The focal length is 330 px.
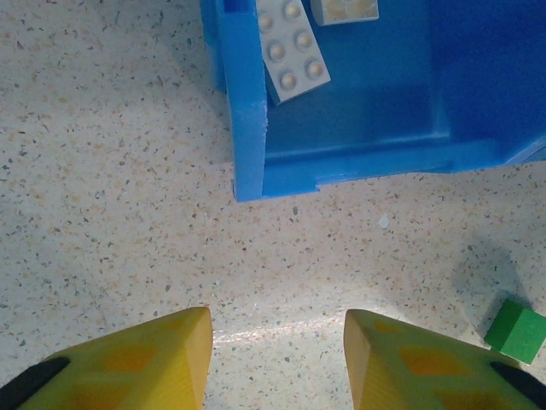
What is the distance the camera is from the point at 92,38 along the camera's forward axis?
184 millimetres

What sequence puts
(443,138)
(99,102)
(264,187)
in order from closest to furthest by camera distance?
(264,187)
(99,102)
(443,138)

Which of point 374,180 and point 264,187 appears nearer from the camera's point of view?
point 264,187

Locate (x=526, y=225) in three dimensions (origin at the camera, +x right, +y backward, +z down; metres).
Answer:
(0.193, -0.249, 0.016)

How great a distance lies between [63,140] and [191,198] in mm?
79

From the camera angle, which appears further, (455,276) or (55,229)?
(455,276)

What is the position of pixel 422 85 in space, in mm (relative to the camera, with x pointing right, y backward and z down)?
(98, -215, -77)

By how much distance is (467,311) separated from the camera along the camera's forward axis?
25.1cm

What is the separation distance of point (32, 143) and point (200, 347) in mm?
173

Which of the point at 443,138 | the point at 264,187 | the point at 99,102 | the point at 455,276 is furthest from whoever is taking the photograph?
the point at 455,276

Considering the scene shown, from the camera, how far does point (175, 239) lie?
0.680 feet

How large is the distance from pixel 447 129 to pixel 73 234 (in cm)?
24.0

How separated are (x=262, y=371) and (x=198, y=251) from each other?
0.097 meters

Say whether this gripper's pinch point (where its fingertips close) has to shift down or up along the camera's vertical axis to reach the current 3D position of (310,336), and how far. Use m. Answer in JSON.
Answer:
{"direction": "down", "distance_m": 0.058}

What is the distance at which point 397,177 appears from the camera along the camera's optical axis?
8.91 inches

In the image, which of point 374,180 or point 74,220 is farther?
point 374,180

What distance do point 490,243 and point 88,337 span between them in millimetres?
286

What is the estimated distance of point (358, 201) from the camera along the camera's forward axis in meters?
0.224

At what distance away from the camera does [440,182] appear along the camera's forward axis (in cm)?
23.2

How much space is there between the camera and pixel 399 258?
9.26 inches

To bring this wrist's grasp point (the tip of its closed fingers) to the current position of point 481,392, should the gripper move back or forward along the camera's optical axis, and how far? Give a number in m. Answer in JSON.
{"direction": "back", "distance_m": 0.038}

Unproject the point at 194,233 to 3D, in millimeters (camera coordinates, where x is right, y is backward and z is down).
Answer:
(-50, -209, 18)

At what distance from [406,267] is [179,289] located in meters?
0.158

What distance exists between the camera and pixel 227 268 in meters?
0.215

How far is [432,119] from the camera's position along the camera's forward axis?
0.710 ft

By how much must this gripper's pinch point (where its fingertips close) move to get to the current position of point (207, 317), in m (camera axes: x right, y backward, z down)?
(-0.019, 0.005, -0.004)

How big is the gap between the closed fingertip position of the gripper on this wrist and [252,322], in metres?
0.139
